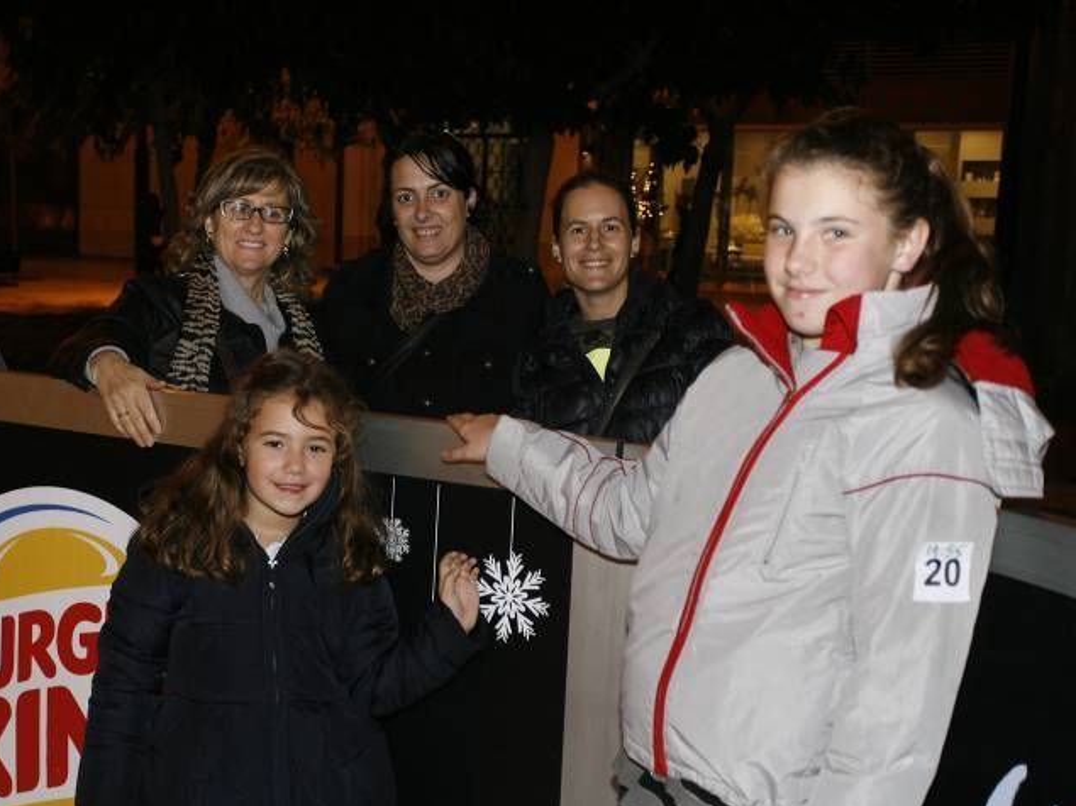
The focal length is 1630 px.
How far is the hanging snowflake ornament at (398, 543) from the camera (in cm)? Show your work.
Endpoints: (395, 517), (397, 563)
True size ≈ 9.4 cm
Apparent size = sqrt((397 - 395)^2 + (563 - 517)^2) = 46 px
Distance = focal length * true size / apparent size = 1630 * 9.4 / 46 = 333.1 cm
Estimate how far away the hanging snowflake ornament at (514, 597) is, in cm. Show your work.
Endpoints: (511, 551), (511, 640)
True size ≈ 17.5 cm
Apparent size = 640 - 551 = 89 px
Distance = focal length * true size / apparent size = 1630 * 17.5 / 89 = 320.5 cm
